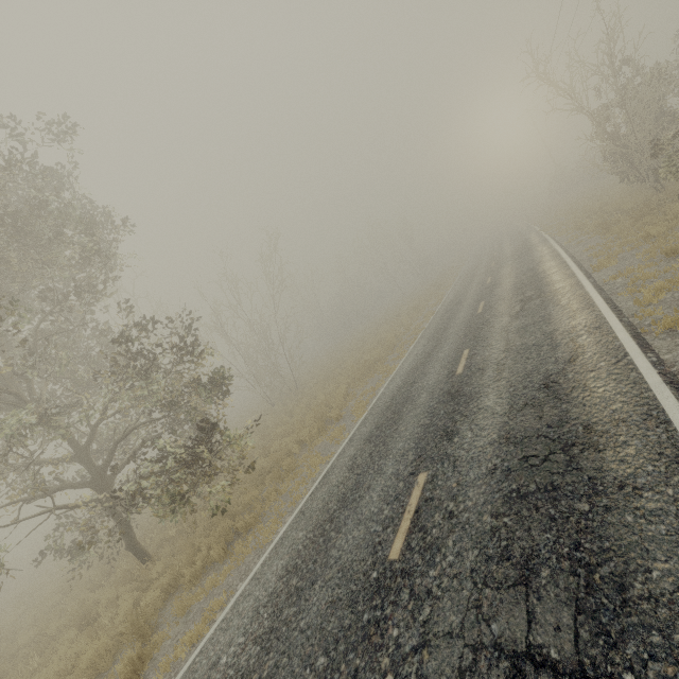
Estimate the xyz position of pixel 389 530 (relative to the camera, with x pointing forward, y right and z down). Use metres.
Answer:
(5.32, 0.79, 3.00)

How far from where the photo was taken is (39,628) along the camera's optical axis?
1055cm

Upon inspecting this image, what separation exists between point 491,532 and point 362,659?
6.69 feet

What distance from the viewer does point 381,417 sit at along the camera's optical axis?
10.2 meters

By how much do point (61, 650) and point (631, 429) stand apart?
13208 mm

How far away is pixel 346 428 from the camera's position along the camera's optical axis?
12031 millimetres

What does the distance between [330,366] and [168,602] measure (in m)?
20.1

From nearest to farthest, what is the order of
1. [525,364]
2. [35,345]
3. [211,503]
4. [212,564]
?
[525,364] → [212,564] → [211,503] → [35,345]

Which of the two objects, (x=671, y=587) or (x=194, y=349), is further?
(x=194, y=349)

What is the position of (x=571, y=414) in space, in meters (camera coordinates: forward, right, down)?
(5.37, 3.66, 1.18)

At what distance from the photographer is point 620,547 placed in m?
3.26

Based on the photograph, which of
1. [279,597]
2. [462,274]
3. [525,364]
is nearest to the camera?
[279,597]

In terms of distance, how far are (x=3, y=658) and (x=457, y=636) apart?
15249mm

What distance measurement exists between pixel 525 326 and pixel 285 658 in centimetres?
937

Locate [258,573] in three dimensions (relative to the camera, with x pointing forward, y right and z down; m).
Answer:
(6.66, -1.59, 4.59)

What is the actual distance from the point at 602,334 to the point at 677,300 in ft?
5.15

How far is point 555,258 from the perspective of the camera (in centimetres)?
1555

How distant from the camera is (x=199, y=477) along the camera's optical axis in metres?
9.11

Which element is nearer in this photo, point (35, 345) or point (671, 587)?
point (671, 587)

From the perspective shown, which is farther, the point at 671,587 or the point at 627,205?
the point at 627,205

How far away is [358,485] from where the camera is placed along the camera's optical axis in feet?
23.9

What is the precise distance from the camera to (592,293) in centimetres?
941
